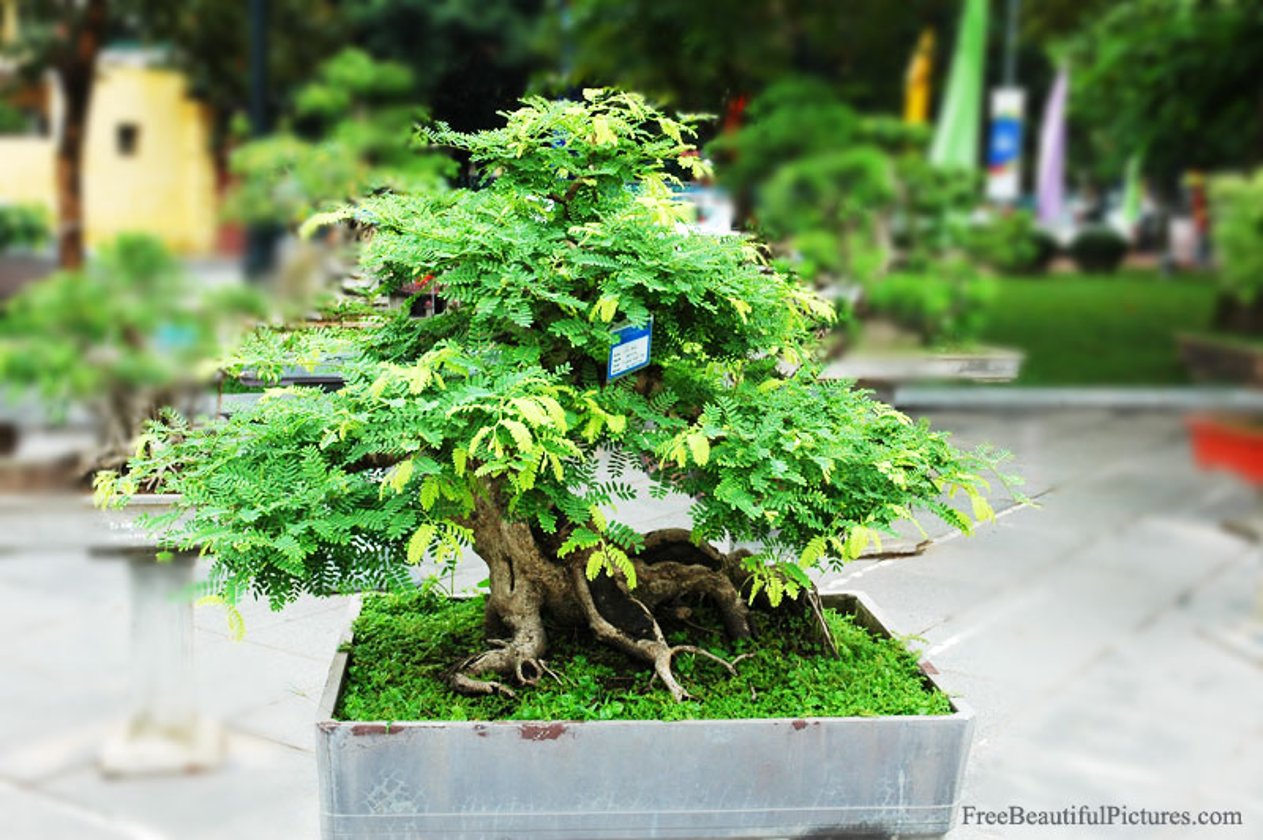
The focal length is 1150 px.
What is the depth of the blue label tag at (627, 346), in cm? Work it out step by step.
Edge pixels: (652, 319), (609, 380)
Real size ≈ 23.7 cm
Size in pixels = √((652 - 609)² + (380 - 319)²) = 75 px
Distance = focal length × real size / size in pixels = 1150 × 23.7 / 75 = 363.4 cm
